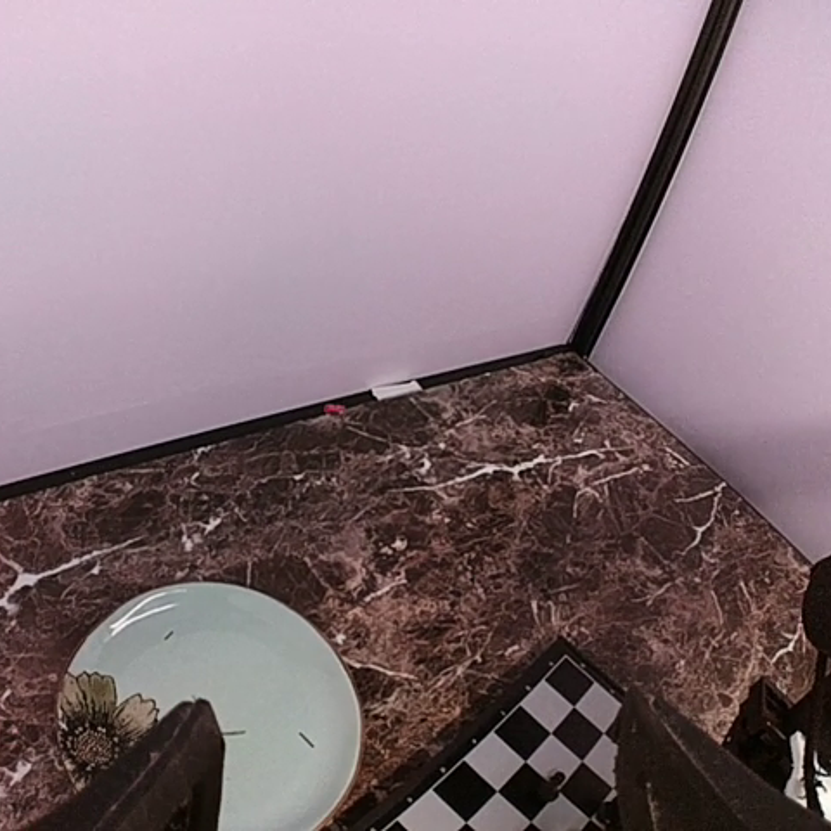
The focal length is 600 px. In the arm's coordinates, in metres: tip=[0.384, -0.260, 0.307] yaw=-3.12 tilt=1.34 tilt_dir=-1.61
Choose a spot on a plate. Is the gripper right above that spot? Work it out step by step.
Plate: pixel (222, 644)
Going straight down, the gripper lands: below the image
Offset right in the image ≈ -0.064 m
Offset up in the image ≈ 0.164 m
Image right, in the arm's axes = (cos(yaw), sin(yaw)) = (cos(-3.12), sin(-3.12)) = (-1.000, -0.022)
Image up, in the arm's axes = (-sin(yaw), cos(yaw)) = (0.022, -1.000)
Move = offset right × image right + offset up × image up = -0.064 × (-1.000, -0.022) + 0.164 × (0.022, -1.000) = (0.068, -0.163) m
Goal = tip + move = (0.384, -0.260) + (0.068, -0.163) = (0.452, -0.423) m
Length of the move = √(0.068² + (-0.163)²) = 0.177 m
Lined up (within 0.02 m)? 0.177 ≥ 0.02, so no
